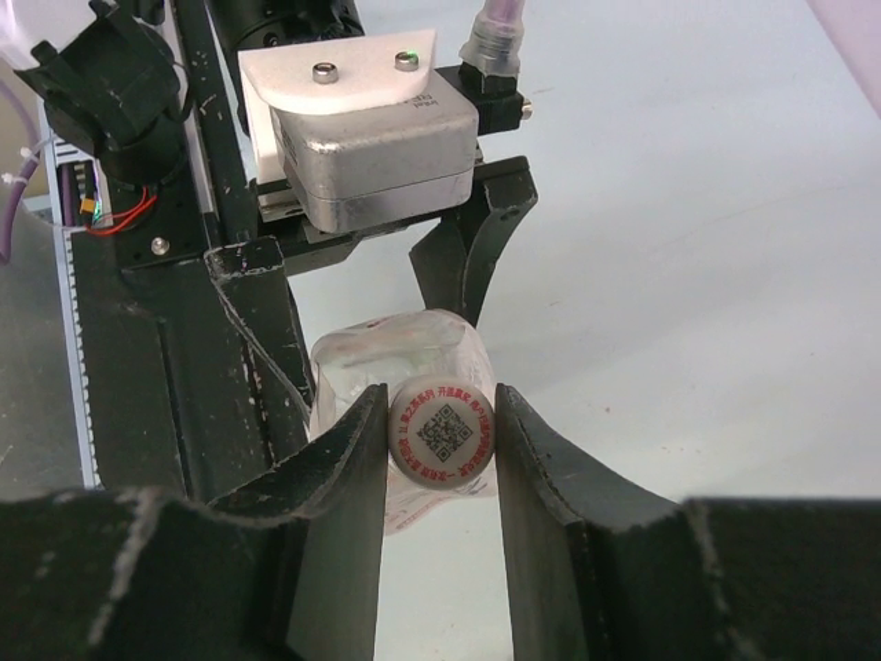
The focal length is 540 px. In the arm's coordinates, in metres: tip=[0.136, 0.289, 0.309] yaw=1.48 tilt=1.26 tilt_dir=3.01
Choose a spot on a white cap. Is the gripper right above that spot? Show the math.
White cap: pixel (441, 434)
Where the gripper would land: (442, 394)
Offset right in the picture ≈ -0.002 m
Offset up in the picture ≈ -0.012 m
Picture right, in the arm's axes = (cos(yaw), sin(yaw)) = (cos(1.48), sin(1.48)) = (0.091, 0.996)
Picture up, in the arm's axes = (-sin(yaw), cos(yaw)) = (-0.996, 0.091)
Move = offset right · picture right + offset up · picture up = -0.002 · (0.091, 0.996) + (-0.012) · (-0.996, 0.091) = (0.012, -0.003) m
Target = tip + move = (0.136, 0.289) + (0.012, -0.003) = (0.148, 0.286) m
Length of the move = √(0.012² + (-0.003)²) = 0.012 m
Lined up (within 0.02 m)? 0.012 < 0.02, so yes
